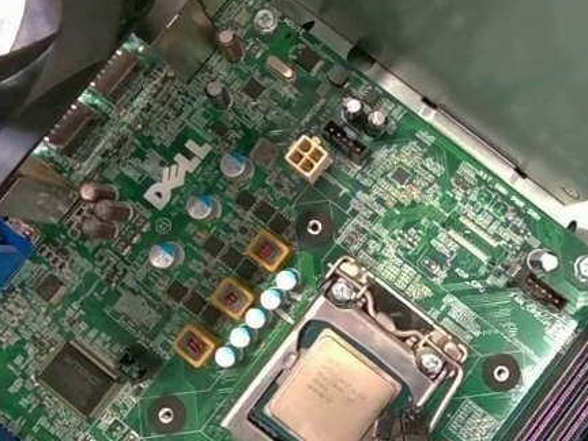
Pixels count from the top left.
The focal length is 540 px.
Operator: To tow the green motherboard near <191, 264> further from the centre of the photo, which side of it should the rope be tied to, left or right?
(A) right
(B) left
Robot: B
Operator: Reading the picture upward from its lower edge, which comes last, the cpu or the metal-framed socket?
(A) the cpu
(B) the metal-framed socket
Robot: B
Operator: Reading the picture downward from its upper edge, which comes last, the metal-framed socket or the cpu?
(A) the metal-framed socket
(B) the cpu
Robot: B
